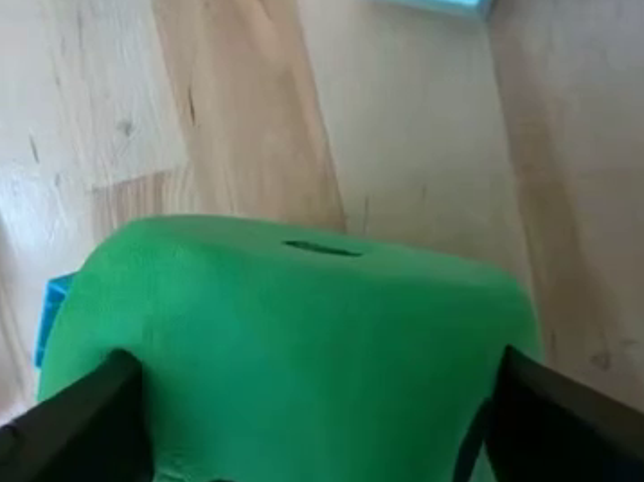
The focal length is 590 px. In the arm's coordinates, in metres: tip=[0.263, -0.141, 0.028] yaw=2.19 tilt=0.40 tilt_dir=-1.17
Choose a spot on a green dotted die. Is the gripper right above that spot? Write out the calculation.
Green dotted die: pixel (294, 391)
Spot straight below the gripper: (315, 371)
Error right in the picture ~ 0.007 m, after correcting for the viewing angle (in raw pixels, the point is left of the landing spot)
Error up in the picture ~ 0.012 m, after correcting for the viewing angle (in raw pixels, the point is below the landing spot)
Picture right, in the arm's axes = (cos(yaw), sin(yaw)) = (cos(2.19), sin(2.19)) = (-0.580, 0.814)
Picture up, in the arm's axes = (-sin(yaw), cos(yaw)) = (-0.814, -0.580)
Move = error right * picture right + error up * picture up = 0.007 * (-0.580, 0.814) + 0.012 * (-0.814, -0.580) = (-0.014, -0.001) m
Target = tip + move = (0.263, -0.141) + (-0.014, -0.001) = (0.249, -0.142) m
Distance to move = sqrt((-0.014)**2 + (-0.001)**2) = 0.014 m
Lined up (within 0.02 m)? 0.014 < 0.02, so yes
